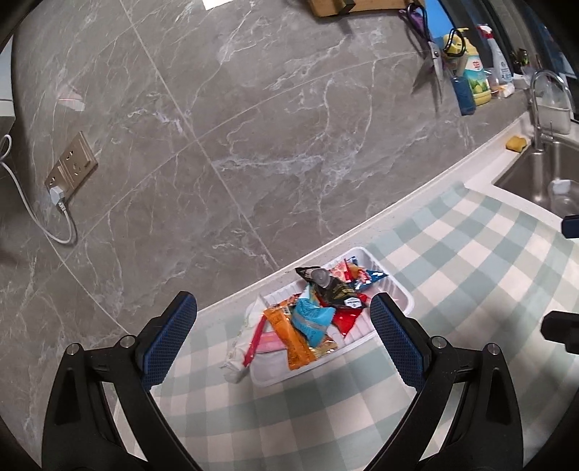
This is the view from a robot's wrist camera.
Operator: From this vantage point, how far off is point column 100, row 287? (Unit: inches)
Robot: 14.2 inches.
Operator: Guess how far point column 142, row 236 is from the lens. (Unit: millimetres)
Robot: 351 millimetres.
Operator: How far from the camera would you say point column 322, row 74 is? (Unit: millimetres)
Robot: 317 millimetres.
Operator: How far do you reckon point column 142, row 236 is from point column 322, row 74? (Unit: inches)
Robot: 17.1 inches.
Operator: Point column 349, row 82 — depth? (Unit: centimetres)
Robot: 33.0 centimetres.
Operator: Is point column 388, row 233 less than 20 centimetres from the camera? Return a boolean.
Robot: False
